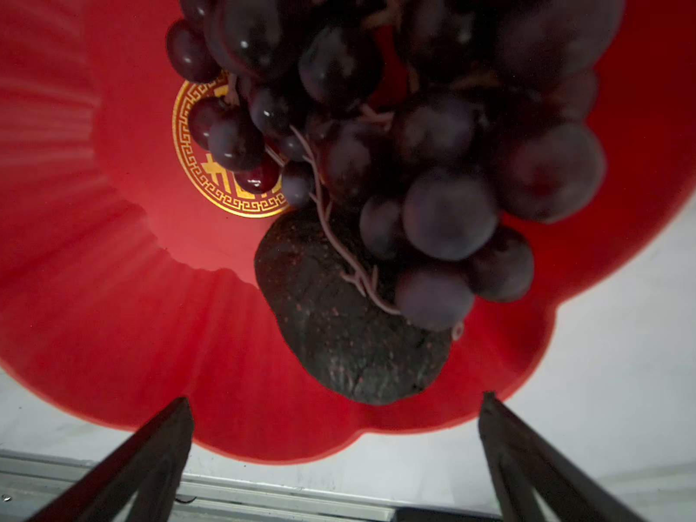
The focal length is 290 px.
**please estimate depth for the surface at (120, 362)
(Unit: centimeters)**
It's roughly 13.5 cm from the lens.

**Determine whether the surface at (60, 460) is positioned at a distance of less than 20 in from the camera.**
yes

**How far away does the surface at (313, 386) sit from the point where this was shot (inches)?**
5.6 in or so.

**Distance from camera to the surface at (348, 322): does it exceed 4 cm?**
yes

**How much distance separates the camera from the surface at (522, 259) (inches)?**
I'd say 2.6 in.

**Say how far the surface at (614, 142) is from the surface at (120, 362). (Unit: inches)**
Just about 7.9 in.

